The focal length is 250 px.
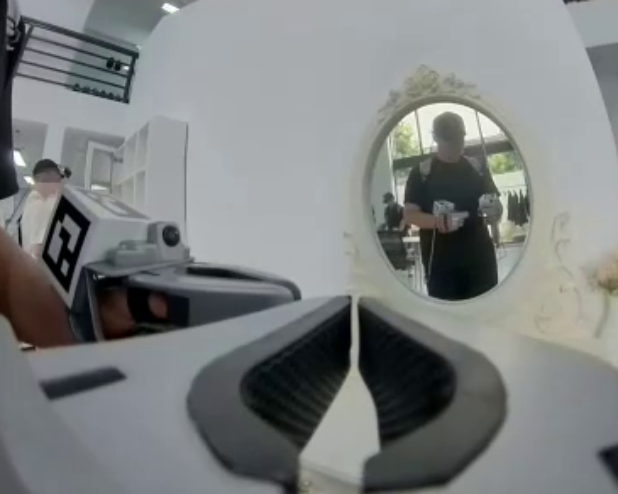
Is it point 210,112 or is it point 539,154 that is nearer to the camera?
point 539,154

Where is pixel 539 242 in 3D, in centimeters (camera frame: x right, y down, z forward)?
(53.2, 2.4, 46.3)

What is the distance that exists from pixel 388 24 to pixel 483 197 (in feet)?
2.147

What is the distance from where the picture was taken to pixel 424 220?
0.675 meters

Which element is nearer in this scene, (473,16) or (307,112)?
(473,16)

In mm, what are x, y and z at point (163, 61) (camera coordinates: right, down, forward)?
(-1439, -1568, 1867)

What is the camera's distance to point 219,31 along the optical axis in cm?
125.9

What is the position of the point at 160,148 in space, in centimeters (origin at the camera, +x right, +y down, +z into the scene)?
(-92.3, -54.0, 141.5)

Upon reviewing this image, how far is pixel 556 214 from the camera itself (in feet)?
1.398

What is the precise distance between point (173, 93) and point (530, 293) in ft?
7.667

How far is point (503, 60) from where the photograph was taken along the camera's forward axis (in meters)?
0.426

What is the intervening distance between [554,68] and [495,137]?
26.1 cm

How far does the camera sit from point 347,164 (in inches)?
30.74

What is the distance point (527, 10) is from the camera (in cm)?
34.2

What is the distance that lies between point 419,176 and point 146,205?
1450mm

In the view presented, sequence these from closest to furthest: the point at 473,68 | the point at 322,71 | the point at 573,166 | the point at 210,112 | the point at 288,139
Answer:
the point at 573,166
the point at 473,68
the point at 322,71
the point at 288,139
the point at 210,112

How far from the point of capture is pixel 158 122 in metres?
1.380

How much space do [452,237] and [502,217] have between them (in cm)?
14.4

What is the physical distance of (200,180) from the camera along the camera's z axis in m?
1.405

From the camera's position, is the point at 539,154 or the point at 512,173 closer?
the point at 539,154

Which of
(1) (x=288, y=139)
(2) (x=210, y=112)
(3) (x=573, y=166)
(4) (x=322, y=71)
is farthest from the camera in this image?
(2) (x=210, y=112)

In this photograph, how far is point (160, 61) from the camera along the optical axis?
6.345 feet

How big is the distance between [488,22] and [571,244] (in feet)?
2.170
